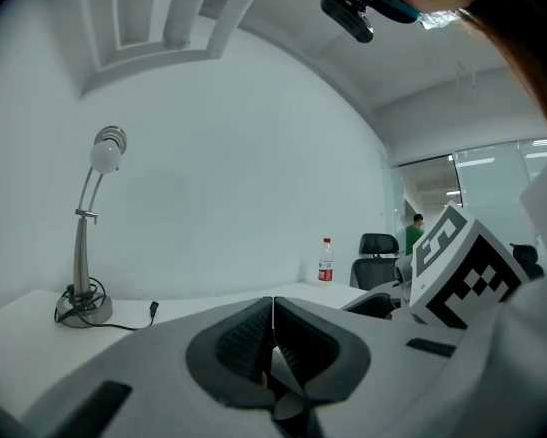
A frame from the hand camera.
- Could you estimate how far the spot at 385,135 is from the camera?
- ~2.130 m
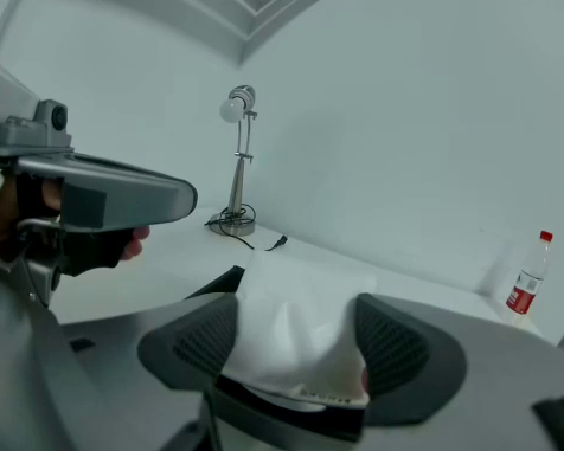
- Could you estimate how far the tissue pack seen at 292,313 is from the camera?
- ~0.092 m
